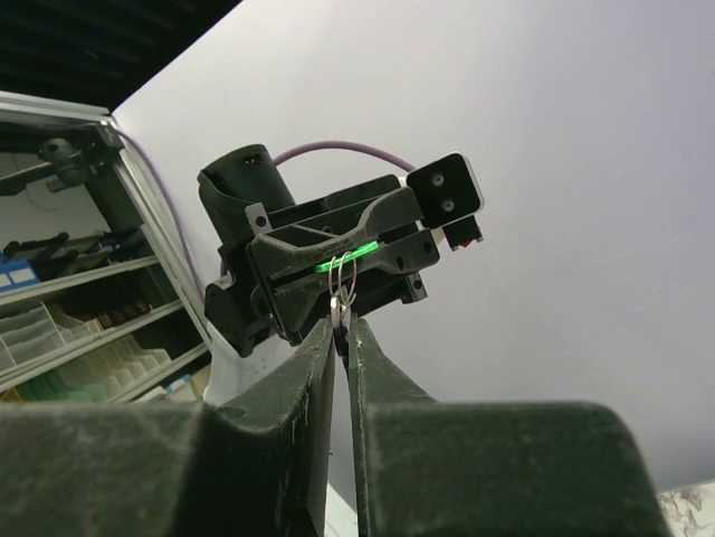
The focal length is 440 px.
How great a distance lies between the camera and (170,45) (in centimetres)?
265.0

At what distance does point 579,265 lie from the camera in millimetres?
599

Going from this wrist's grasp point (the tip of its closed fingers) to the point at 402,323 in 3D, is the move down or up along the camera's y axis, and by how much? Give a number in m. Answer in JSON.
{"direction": "down", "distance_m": 0.065}

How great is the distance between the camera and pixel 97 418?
33 millimetres

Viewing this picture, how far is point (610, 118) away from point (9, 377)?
2.186 m

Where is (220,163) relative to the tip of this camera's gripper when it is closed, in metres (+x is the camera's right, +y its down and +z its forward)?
(-0.092, -0.095, 0.158)

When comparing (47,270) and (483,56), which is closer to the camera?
(483,56)

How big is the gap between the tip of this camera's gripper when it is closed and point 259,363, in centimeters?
29.9

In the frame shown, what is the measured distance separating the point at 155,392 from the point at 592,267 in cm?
227.8

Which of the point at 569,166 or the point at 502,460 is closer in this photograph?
the point at 502,460

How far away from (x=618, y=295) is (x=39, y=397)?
2.240 m

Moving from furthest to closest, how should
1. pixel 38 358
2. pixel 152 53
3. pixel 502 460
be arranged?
pixel 152 53, pixel 38 358, pixel 502 460

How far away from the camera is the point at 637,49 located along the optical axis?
52.3 cm

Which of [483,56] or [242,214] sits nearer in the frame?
[242,214]

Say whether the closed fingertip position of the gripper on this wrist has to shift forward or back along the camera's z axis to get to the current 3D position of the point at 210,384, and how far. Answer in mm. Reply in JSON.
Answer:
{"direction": "forward", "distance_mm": 349}

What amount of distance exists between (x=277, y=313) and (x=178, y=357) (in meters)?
2.649

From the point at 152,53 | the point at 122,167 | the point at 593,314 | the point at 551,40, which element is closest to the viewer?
the point at 551,40

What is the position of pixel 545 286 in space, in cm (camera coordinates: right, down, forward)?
(26.3, 2.3, 62.0)

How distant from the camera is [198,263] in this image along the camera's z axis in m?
0.798

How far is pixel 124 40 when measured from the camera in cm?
243.5

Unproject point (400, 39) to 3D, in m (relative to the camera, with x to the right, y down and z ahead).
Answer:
(0.055, -0.319, 0.602)

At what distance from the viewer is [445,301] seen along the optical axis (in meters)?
0.671

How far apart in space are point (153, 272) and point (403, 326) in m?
2.395

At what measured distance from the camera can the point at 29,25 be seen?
2057 mm

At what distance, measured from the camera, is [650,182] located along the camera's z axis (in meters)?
0.551

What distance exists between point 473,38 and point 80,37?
2506mm

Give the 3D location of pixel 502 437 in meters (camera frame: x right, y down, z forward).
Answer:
(0.010, 0.012, 0.032)
